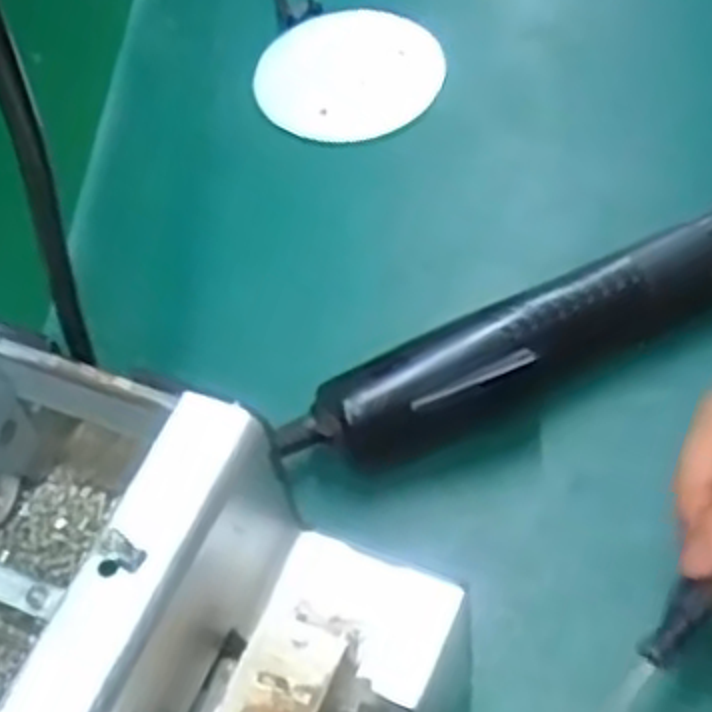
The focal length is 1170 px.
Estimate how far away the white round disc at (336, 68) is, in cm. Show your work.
Opposite edges: (252, 76), (446, 76)
Real size: about 10.1 cm
Size in pixels = 446 - 252 = 194 px
Depth = focal length * real size / size in pixels = 1170 * 10.1 / 194 = 60.9 cm
